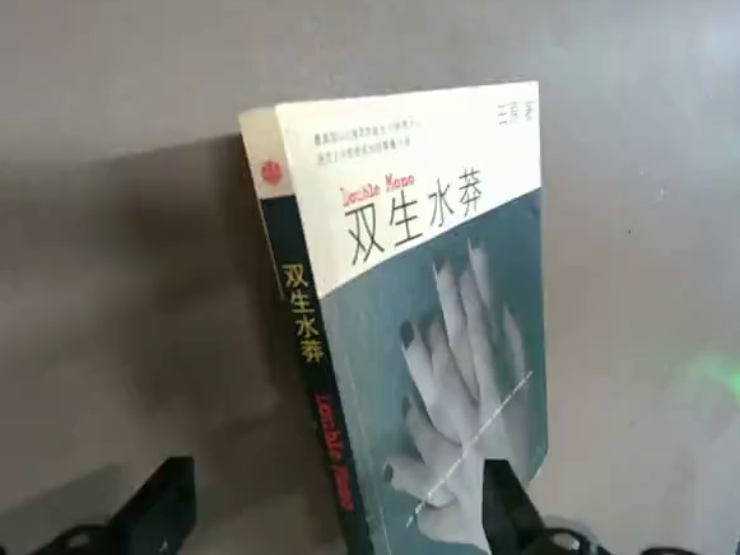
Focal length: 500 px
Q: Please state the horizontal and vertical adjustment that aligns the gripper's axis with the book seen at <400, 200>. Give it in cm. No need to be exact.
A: right 2 cm, then up 8 cm
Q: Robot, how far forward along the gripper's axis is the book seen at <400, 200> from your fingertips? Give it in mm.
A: approx. 16 mm
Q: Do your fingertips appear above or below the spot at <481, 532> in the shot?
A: above
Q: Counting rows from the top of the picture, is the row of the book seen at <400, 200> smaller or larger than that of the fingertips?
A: smaller
